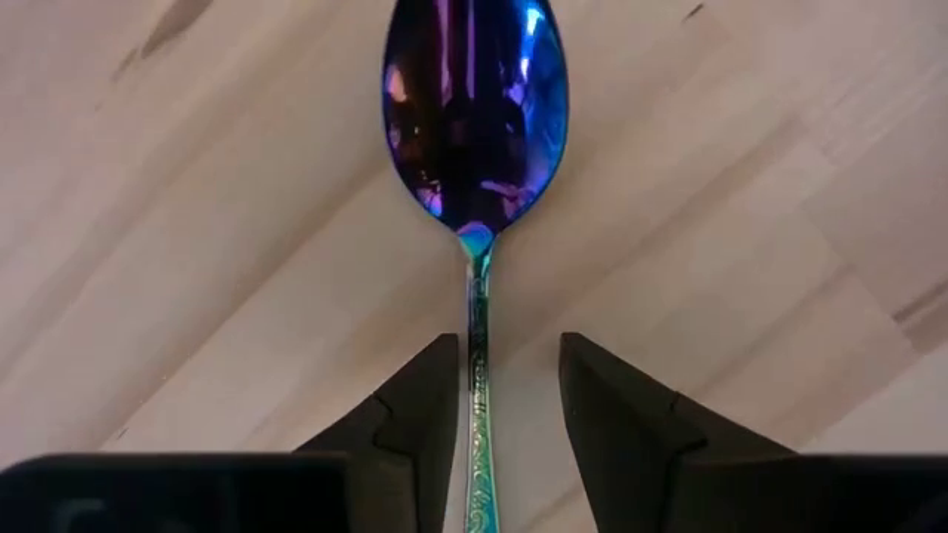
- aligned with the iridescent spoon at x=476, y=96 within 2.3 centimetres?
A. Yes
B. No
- B. No
